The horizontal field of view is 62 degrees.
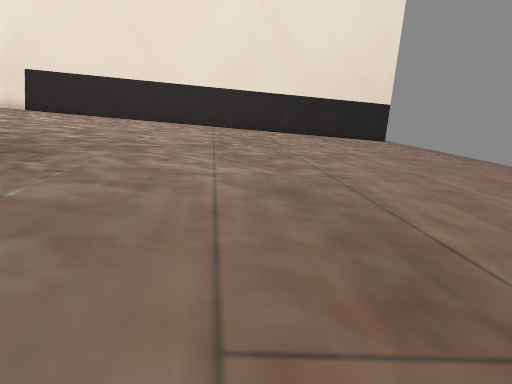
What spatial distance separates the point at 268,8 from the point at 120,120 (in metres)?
0.59

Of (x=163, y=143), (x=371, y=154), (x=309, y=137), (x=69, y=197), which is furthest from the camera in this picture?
(x=309, y=137)

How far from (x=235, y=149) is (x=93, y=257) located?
54.9 cm

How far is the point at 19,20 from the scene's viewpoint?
1289 mm

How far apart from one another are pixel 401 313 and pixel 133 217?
0.16 metres

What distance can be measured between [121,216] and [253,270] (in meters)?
0.11

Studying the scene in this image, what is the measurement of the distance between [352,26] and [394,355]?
1.42 m

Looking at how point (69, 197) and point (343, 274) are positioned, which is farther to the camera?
point (69, 197)

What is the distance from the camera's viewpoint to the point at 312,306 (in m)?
0.16

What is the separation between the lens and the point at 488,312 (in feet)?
0.56

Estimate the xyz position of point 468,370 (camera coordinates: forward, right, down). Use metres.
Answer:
(0.128, 0.064, 0.054)

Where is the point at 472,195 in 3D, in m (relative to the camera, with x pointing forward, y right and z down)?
(0.465, 0.239, 0.004)

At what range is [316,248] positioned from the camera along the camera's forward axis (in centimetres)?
23.0

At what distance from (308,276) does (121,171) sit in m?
0.28

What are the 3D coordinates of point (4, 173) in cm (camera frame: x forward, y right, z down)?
(35.0, -20.9, -1.5)

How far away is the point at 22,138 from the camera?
0.60 metres

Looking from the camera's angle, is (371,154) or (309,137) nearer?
(371,154)

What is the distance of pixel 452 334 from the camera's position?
0.488 ft

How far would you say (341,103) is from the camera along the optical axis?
56.59 inches

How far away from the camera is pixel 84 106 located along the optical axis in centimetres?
135.7

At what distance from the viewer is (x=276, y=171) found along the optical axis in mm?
509

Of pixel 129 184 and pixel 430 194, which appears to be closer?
pixel 129 184

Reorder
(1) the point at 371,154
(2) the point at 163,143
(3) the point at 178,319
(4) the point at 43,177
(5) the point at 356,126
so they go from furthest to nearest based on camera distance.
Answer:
(5) the point at 356,126
(1) the point at 371,154
(2) the point at 163,143
(4) the point at 43,177
(3) the point at 178,319
